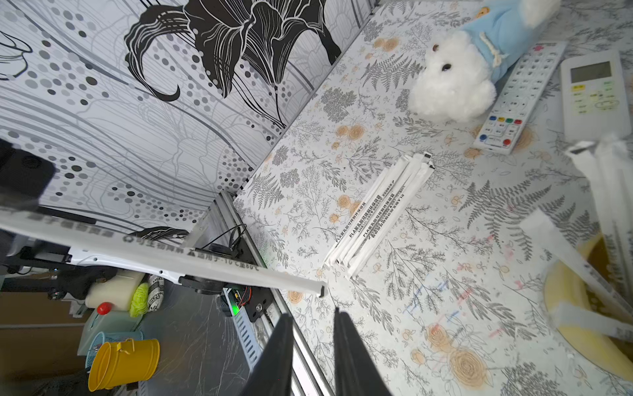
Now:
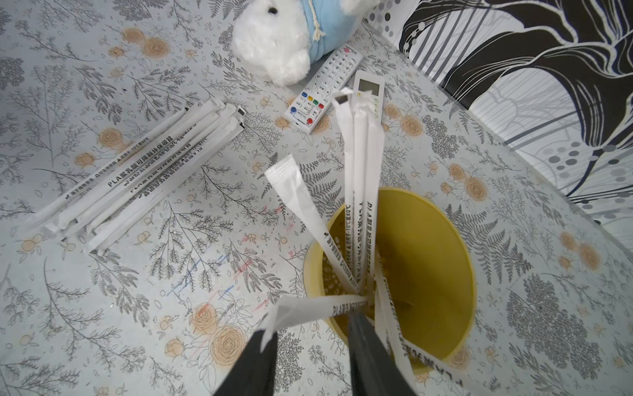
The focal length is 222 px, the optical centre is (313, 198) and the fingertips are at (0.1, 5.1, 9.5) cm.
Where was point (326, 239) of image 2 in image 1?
[588, 271]
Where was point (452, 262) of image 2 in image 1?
out of view
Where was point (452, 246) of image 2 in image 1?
out of view
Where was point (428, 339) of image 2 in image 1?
out of view
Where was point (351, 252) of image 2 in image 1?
[625, 284]
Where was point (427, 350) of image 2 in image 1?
out of view
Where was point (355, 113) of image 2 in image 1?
[599, 156]
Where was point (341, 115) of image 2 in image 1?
[580, 161]
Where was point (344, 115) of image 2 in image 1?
[585, 161]
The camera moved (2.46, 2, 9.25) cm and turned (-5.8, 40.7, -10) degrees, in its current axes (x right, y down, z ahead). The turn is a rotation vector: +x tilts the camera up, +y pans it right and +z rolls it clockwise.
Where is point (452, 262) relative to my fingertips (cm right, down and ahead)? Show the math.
Same point in image 1: out of view, so can't triangulate
Depth ≈ 17.2 cm
Right of the camera ≈ 10.8 cm
Down from the camera ≈ 4.7 cm
Offset = (right, down, depth) - fingertips = (10.8, 4.7, 17.2) - (0.1, 5.1, 9.5) = (10.7, -0.4, 7.7) cm
Between the fingers? no
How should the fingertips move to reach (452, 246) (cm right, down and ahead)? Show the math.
Same point in image 1: out of view, so can't triangulate
Depth ≈ 17.0 cm
Right of the camera ≈ 10.7 cm
Down from the camera ≈ 3.5 cm
Offset = (right, down, depth) - fingertips = (10.7, 3.5, 17.0) - (0.1, 5.1, 9.5) = (10.6, -1.6, 7.5) cm
Between the fingers? no
